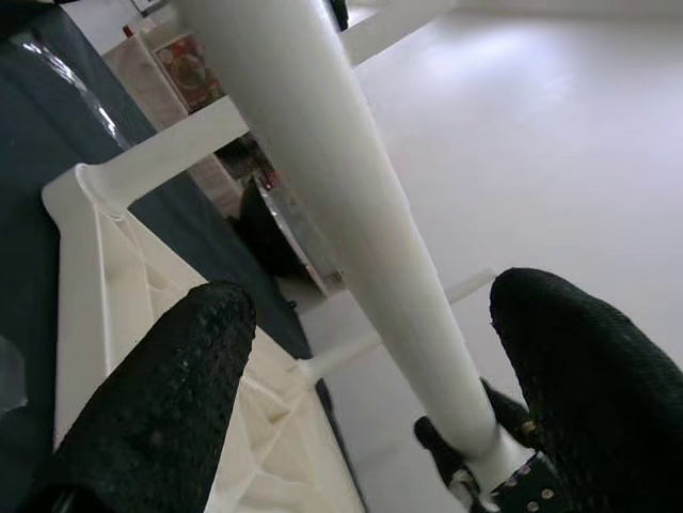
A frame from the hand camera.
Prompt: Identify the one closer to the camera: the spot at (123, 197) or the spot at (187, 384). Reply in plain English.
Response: Going with the spot at (187, 384).

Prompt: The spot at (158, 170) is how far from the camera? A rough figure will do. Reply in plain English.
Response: Looks like 387 millimetres.

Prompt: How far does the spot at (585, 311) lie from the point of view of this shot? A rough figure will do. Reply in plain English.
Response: 75 millimetres, roughly.

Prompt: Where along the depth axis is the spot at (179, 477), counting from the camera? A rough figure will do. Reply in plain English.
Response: Maybe 62 millimetres.

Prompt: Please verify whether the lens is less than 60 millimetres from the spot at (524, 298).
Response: No

